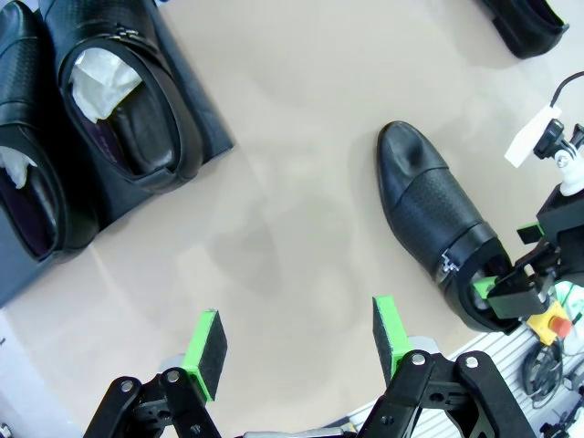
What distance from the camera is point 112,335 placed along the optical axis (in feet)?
1.24

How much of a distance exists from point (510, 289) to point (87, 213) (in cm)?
38.2

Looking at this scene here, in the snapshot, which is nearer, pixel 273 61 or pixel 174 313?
pixel 273 61

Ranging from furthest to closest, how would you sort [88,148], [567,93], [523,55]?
[567,93] > [523,55] > [88,148]

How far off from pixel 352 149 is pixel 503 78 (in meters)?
0.26

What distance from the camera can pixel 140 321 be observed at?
1.238 ft

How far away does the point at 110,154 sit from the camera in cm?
22.3

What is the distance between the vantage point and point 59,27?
7.24 inches

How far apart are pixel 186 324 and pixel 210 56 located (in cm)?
32.4

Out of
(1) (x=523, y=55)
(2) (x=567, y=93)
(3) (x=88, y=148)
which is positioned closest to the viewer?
(3) (x=88, y=148)

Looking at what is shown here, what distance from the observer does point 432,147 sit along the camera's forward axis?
0.34 meters

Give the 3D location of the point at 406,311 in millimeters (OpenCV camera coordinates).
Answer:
(143, 111, 395)

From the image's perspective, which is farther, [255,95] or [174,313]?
[174,313]

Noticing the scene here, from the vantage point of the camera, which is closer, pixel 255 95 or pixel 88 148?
pixel 88 148

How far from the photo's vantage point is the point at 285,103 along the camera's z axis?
14.10 inches

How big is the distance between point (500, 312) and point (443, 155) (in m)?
0.20

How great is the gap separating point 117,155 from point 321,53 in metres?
0.26

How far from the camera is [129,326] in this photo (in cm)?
37.7

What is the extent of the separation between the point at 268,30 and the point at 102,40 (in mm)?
226

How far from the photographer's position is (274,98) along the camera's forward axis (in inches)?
14.04

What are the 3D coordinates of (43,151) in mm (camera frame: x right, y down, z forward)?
(-192, -56, 199)

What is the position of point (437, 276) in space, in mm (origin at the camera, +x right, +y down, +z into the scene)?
(154, 56, 331)

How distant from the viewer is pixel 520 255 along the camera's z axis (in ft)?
1.30
